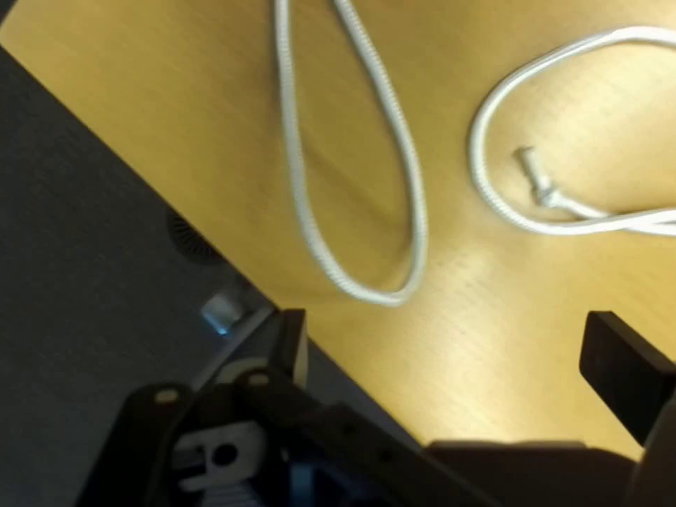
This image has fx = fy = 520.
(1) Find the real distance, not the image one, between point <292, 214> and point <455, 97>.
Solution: about 10.0 centimeters
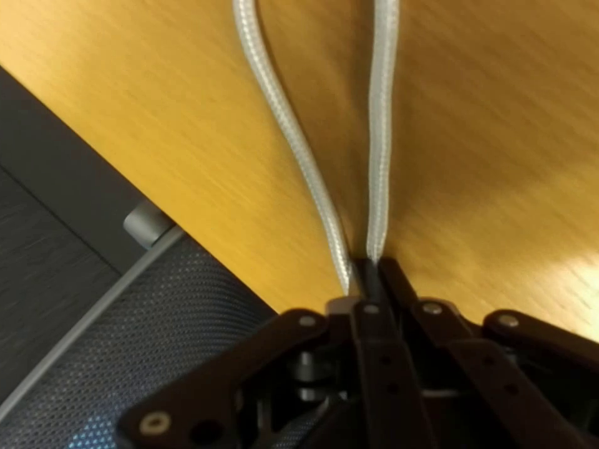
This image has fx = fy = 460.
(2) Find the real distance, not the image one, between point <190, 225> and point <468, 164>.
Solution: about 12.6 centimeters
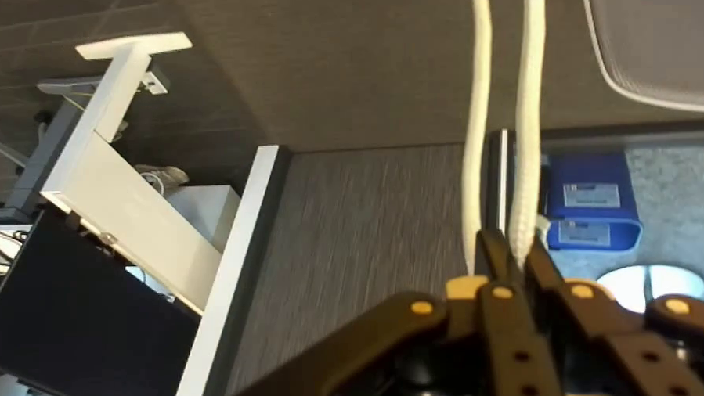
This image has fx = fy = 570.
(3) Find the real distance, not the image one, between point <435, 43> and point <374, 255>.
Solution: about 88.3 centimeters
